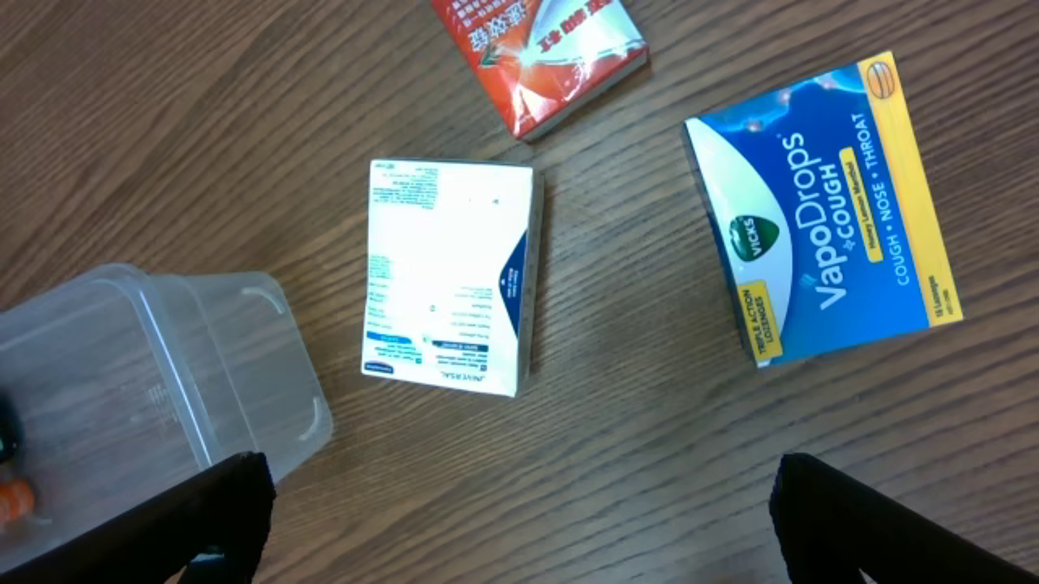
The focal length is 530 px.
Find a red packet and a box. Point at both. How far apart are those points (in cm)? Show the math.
Red packet: at (549, 49), depth ~ 23.3 cm
Box: at (806, 154), depth ~ 21.5 cm
Offset in the image plane ~ 11.6 cm
Depth offset = 23.3 - 21.5 = 1.8 cm
Total distance = sqrt(offset in the image plane**2 + depth offset**2) = sqrt(11.6**2 + 1.8**2) = 11.7 cm
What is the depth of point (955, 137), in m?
0.224
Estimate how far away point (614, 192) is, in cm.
26.2
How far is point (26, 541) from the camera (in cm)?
40.1
